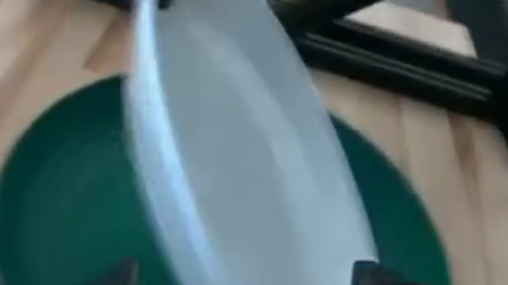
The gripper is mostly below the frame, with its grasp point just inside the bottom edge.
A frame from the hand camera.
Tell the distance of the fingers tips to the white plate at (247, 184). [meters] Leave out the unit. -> 0.12
